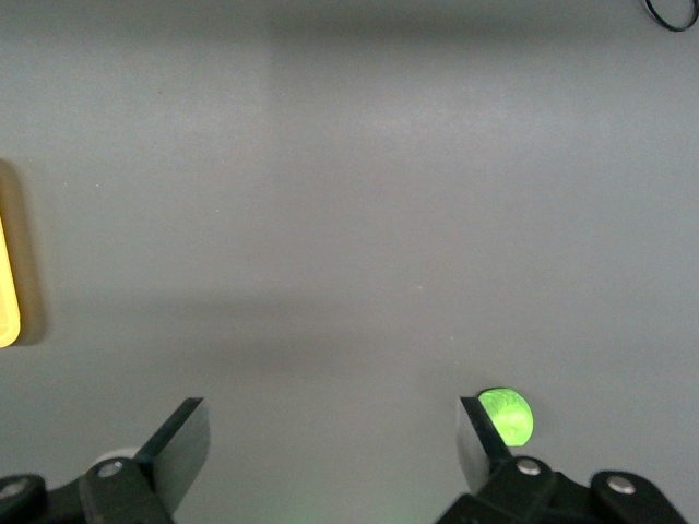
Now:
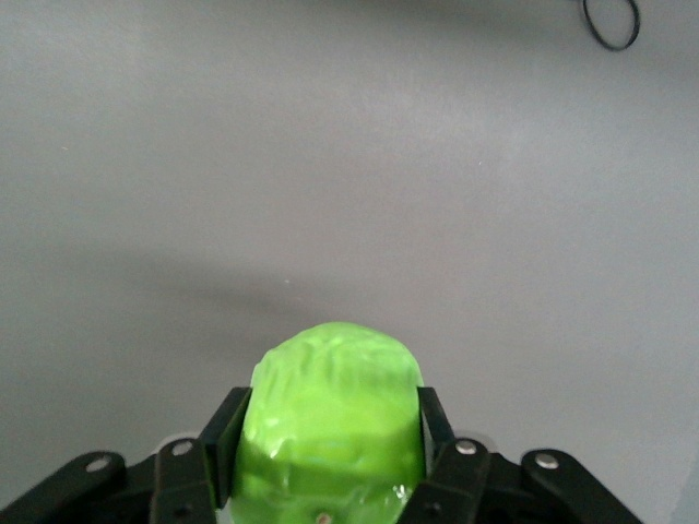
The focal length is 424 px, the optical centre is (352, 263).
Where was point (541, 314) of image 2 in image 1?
[649, 274]
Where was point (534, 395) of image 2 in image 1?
[655, 347]
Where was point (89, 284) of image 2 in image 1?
[251, 319]
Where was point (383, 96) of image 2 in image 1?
[481, 113]
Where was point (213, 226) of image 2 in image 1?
[351, 251]
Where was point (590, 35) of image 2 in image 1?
[656, 22]
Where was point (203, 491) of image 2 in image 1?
on the gripper
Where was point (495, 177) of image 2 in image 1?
[589, 162]
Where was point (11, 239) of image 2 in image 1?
[184, 293]
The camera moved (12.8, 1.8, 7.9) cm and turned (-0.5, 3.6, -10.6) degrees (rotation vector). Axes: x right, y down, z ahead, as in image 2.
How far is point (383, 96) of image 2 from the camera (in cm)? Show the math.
Match in image 1: (481, 113)
Lens distortion: small
Corrected for the turn = (481, 113) rotated by (0.5, -3.6, 10.6) degrees = (478, 135)
Disparity in x = 478 − 383 = 95 px
Pixels from centre = 478 − 352 = 126 px
Depth = (focal length × move right − pixels from centre × move ahead) / disparity = (424 × 12.8 − 126 × 7.9) / 95 = (5427.2 − 995.4) / 95 = 4431.8 / 95 = 46.7 cm
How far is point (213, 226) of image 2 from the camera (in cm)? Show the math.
Match in image 1: (351, 251)
Lens distortion: small
Corrected for the turn = (351, 251) rotated by (0.5, -3.6, 10.6) degrees = (327, 245)
Disparity in x = 327 − 213 = 114 px
Pixels from centre = 327 − 352 = -25 px
Depth = (focal length × move right − pixels from centre × move ahead) / disparity = (424 × 12.8 − (-25) × 7.9) / 114 = (5427.2 − (-197.5)) / 114 = 5624.7 / 114 = 49.3 cm
